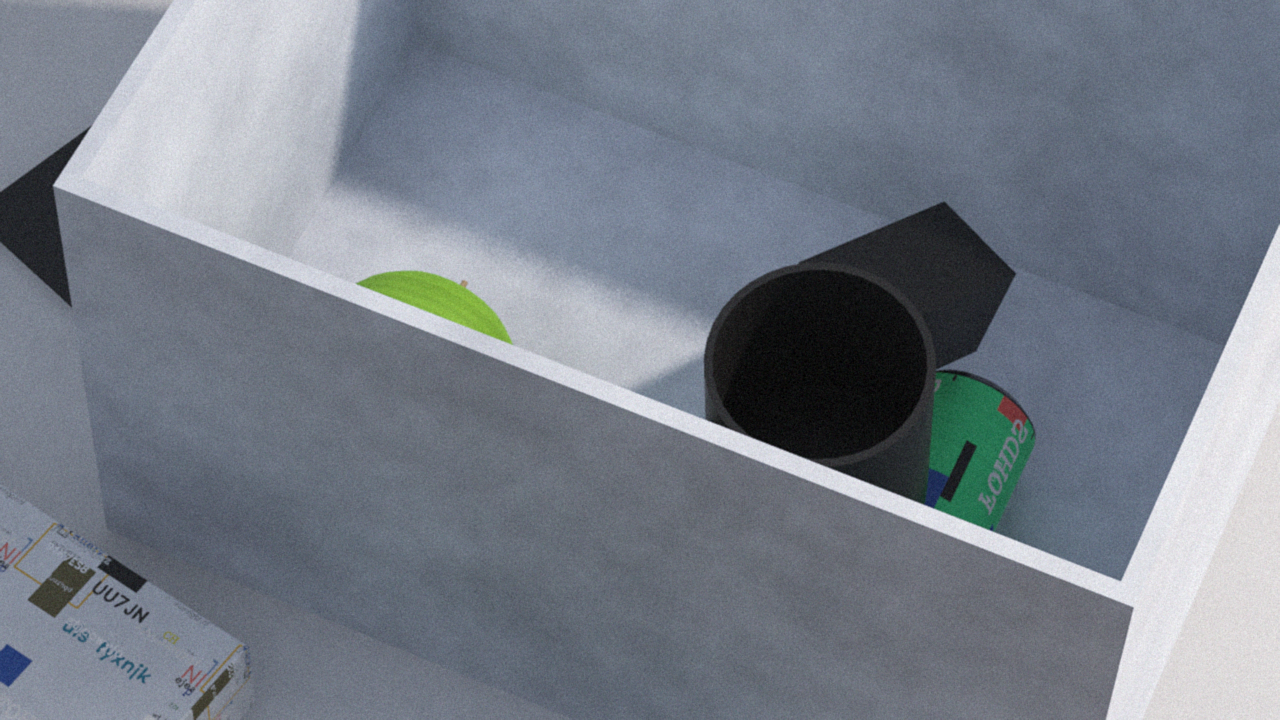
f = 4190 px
From where the picture was taken, pixel (1041, 51) is about 1.52 m away.
Judging by eye, pixel (850, 452) is 1.50 m from the camera.
The direct distance between pixel (461, 260) and pixel (1169, 308) works out to 0.27 m.
